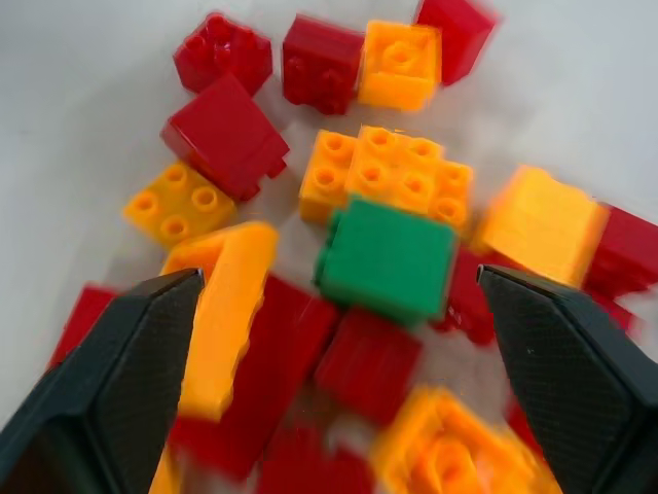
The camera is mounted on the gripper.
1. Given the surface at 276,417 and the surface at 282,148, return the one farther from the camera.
The surface at 282,148.
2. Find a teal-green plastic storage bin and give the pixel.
Not in view.
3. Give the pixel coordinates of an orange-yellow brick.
387,180
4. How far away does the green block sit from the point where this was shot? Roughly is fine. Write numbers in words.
One hundred thirty millimetres.
